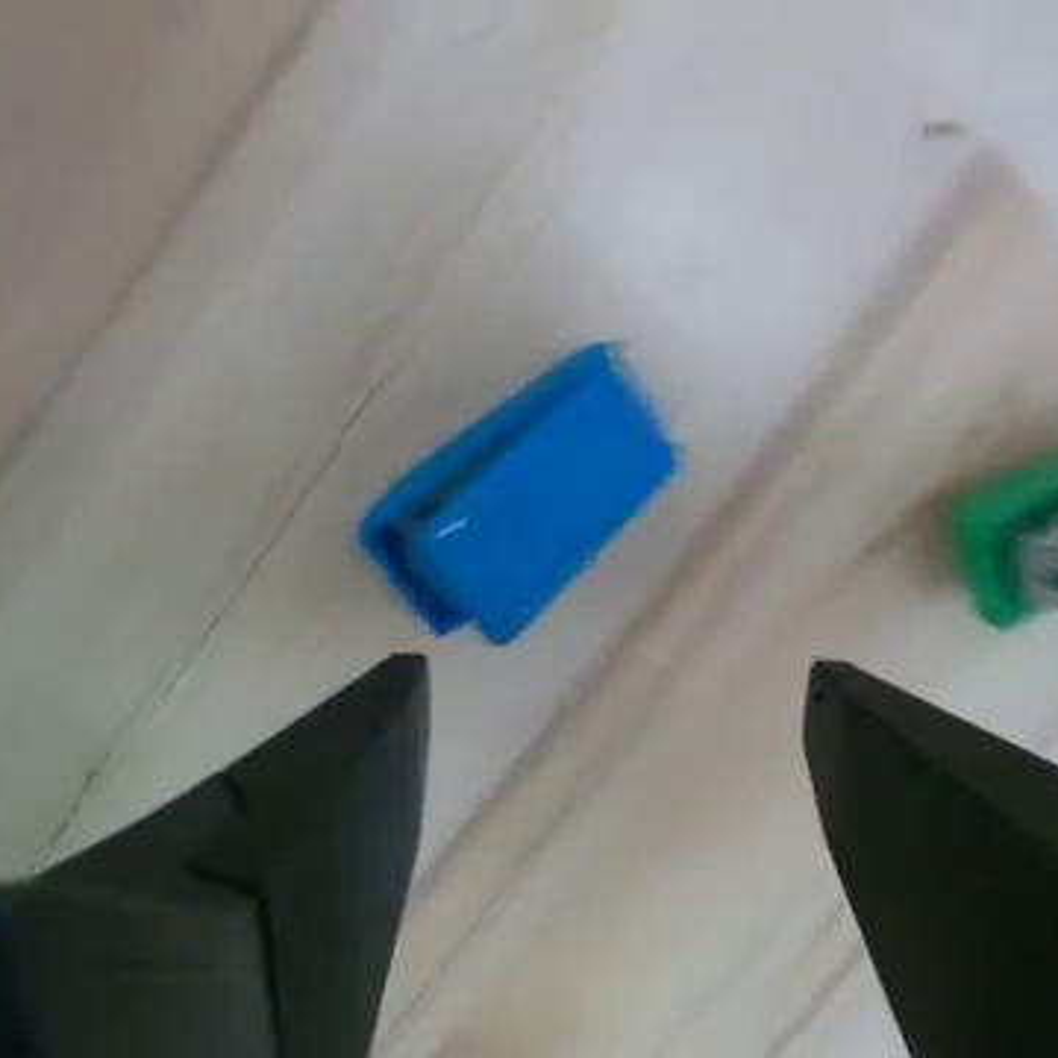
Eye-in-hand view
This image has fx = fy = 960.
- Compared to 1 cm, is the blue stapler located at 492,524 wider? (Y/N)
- Y
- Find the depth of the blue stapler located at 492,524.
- approx. 10.6 cm
